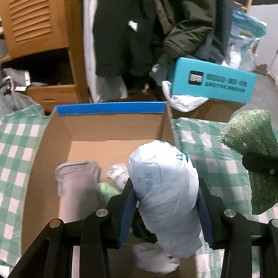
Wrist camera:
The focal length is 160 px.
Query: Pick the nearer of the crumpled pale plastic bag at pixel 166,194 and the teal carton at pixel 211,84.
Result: The crumpled pale plastic bag
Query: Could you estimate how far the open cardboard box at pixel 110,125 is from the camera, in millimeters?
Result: 336 millimeters
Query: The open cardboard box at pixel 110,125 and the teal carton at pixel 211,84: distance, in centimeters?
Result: 40.4 centimeters
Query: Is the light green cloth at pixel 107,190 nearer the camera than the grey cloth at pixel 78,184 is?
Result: No
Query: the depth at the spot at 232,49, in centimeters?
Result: 48.0 centimeters
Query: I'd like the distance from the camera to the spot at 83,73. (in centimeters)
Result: 74.4 centimeters
